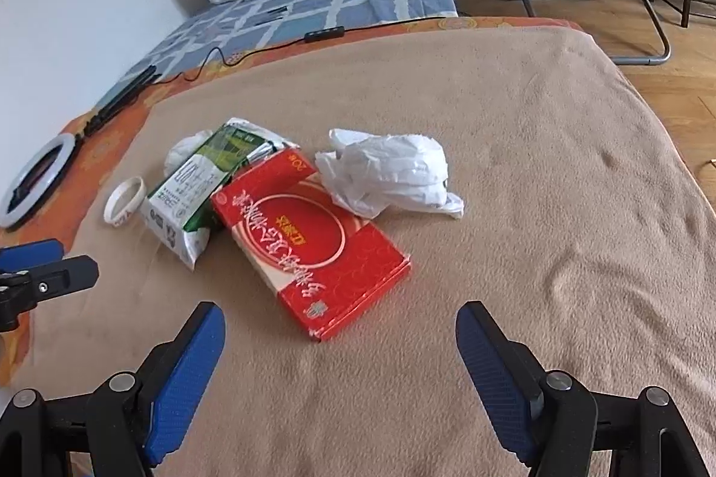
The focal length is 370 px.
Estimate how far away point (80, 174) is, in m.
0.53
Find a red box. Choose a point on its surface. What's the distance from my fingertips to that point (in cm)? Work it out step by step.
Where the fingertips would meet: at (343, 310), depth ≈ 12.9 cm
Red box: at (322, 257), depth ≈ 23.2 cm
Forward = object depth - fingertip depth = 23.2 - 12.9 = 10.3 cm
Right of the fingertips ≈ -1.2 cm
Down from the fingertips ≈ -0.5 cm
Straight-line distance = √(forward² + right² + down²) = √(10.3² + (-1.2)² + (-0.5)²) = 10.4 cm
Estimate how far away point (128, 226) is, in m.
0.36
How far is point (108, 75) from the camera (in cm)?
94.4
